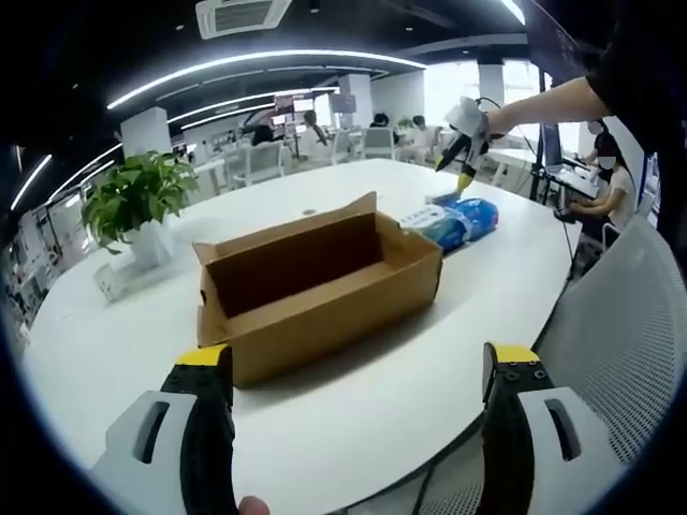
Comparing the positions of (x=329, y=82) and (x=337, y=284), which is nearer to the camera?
(x=337, y=284)

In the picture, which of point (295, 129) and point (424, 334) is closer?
point (424, 334)

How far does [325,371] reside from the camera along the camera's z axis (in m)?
0.23

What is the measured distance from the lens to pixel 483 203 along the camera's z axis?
459 mm

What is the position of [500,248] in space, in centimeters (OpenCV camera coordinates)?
(31.1, -0.1, 40.8)

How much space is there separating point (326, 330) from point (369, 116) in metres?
7.09

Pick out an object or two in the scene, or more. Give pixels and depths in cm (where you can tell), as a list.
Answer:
- potted green plant [134, 205]
- grey mesh chair [623, 343]
- round white table [451, 322]: 27.4 cm
- open brown cardboard shoe box [318, 290]: 35.1 cm

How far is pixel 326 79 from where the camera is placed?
5.46m

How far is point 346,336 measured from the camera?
242 mm

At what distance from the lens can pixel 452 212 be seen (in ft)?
1.36

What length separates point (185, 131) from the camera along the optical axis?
4.29m

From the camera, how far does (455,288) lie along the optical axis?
32.8cm

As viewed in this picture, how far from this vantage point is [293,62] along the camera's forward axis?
382.7 cm

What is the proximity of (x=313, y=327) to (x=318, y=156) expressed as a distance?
2.78 meters

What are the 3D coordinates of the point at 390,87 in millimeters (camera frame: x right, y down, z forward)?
(1068, -4679, 5340)

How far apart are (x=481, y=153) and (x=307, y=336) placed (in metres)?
0.46

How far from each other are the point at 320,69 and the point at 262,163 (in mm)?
4412

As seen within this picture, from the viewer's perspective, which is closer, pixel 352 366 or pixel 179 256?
pixel 352 366
